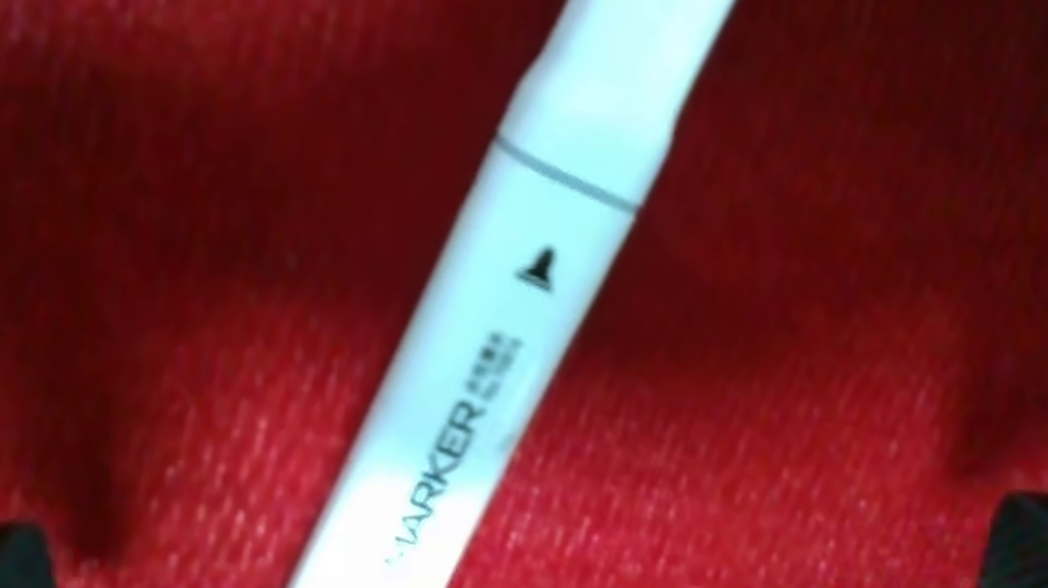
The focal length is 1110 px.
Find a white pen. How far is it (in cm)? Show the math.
Location: (585, 134)
Edge pixels: (430, 282), (567, 346)
Size in pixels = √((567 - 430)² + (346 - 282)²) = 151 px
Physical size ≈ 1.6 cm
Distance = focal length × physical size / size in pixels = 1110 × 1.6 / 151 = 11.8 cm
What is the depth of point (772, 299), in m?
0.131
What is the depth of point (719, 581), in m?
0.142
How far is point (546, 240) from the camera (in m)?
0.113
